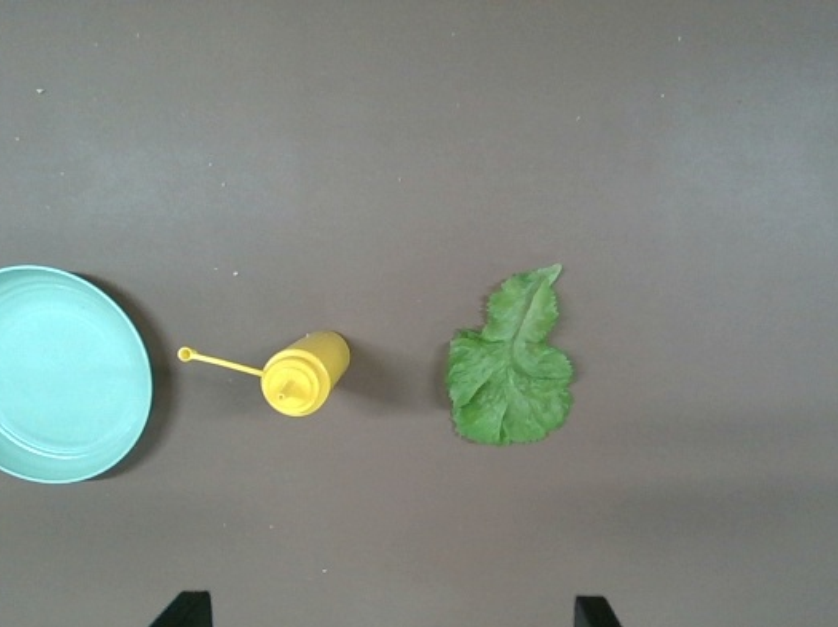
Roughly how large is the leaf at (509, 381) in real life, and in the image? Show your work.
Real size ≈ 14.4 cm
Edges: (499, 286), (517, 443)
Apparent size = √((517 − 499)² + (443 − 286)²) = 158 px
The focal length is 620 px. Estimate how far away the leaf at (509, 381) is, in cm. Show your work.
Distance from the camera = focal length × real size ÷ apparent size = 620 × 14.4 ÷ 158 = 56.5 cm
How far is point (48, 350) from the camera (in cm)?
56.3
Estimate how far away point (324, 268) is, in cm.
55.0
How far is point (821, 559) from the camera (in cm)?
59.2
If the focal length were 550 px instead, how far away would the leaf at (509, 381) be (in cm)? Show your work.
Distance from the camera = focal length × real size ÷ apparent size = 550 × 14.4 ÷ 158 = 50.1 cm
